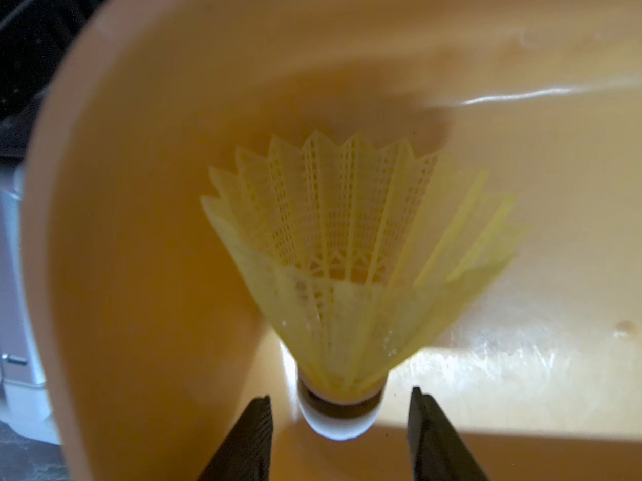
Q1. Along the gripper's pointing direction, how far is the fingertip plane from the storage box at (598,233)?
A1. 2.1 centimeters.

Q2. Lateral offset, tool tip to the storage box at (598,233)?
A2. Right: 7.1 centimeters.

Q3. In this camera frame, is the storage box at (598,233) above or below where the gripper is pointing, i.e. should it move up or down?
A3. Up.

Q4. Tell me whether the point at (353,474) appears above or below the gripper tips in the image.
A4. Below.

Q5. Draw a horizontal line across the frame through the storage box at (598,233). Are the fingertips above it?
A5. No.

